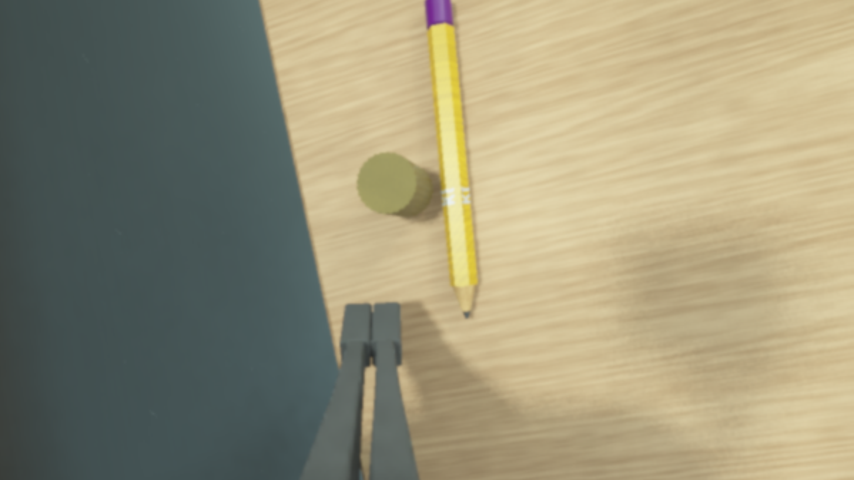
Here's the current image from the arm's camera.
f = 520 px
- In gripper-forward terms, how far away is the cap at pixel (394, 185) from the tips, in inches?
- 0.3 inches
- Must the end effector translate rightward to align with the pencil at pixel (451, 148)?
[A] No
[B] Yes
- B
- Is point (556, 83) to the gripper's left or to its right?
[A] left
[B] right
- B
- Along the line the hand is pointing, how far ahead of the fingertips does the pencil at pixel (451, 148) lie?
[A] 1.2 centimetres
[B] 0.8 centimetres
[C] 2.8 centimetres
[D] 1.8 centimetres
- C
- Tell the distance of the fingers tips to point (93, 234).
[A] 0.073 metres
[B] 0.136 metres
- B
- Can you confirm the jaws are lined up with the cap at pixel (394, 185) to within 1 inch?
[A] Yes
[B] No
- B
